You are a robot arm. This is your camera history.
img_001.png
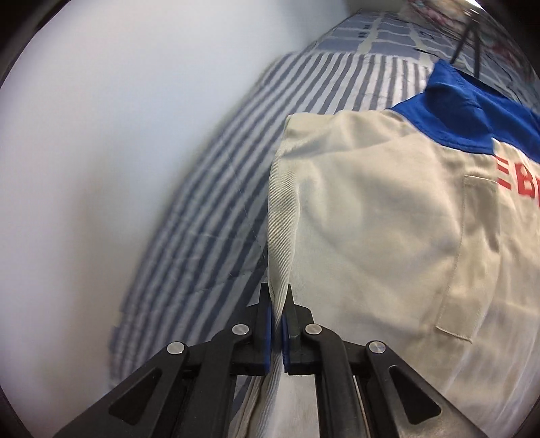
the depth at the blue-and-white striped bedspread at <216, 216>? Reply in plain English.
The camera is 236 millimetres from the blue-and-white striped bedspread at <216, 216>.
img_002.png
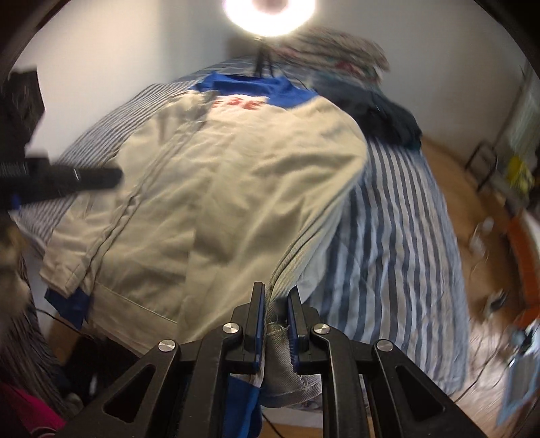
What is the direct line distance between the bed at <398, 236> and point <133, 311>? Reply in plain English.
I'd say 345 millimetres.
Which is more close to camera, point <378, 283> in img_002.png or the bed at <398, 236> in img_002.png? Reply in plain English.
Point <378, 283> in img_002.png is closest.
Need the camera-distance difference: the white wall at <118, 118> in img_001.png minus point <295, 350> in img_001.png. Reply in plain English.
Around 116 millimetres deeper.
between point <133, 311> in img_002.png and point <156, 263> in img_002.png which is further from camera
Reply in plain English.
I think point <156, 263> in img_002.png.
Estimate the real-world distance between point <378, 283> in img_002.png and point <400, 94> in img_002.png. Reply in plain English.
That's roughly 1906 millimetres.
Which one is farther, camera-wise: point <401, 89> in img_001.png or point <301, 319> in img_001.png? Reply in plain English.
Point <401, 89> in img_001.png.
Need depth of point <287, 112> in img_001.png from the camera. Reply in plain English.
Approximately 263 millimetres.
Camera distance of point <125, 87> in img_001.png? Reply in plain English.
Depth: 169 millimetres.
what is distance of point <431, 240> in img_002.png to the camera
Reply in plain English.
The camera is 260 millimetres from point <431, 240> in img_002.png.
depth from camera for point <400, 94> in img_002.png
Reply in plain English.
Point <400, 94> in img_002.png sits about 1253 millimetres away.
